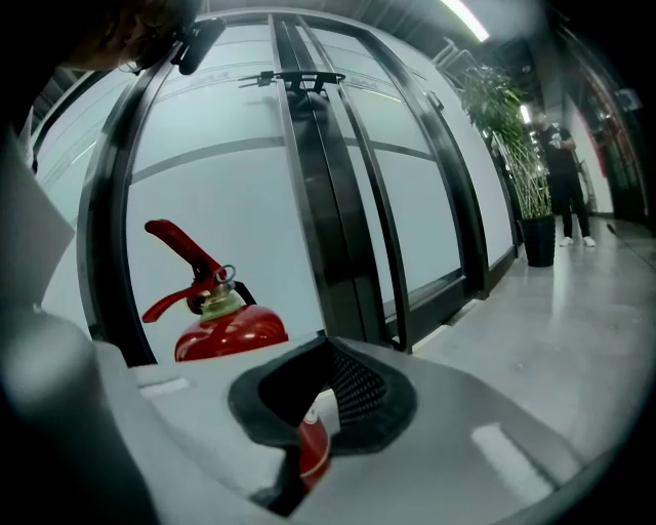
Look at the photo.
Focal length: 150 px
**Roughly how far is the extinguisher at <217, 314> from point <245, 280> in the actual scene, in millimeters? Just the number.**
285

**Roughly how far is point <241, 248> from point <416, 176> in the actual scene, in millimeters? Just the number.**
784

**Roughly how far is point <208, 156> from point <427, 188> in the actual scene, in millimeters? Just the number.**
913

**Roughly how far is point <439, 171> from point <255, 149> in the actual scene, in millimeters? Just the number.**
915

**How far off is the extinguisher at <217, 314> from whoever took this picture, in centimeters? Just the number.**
13.2

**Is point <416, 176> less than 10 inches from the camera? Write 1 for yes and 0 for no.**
0

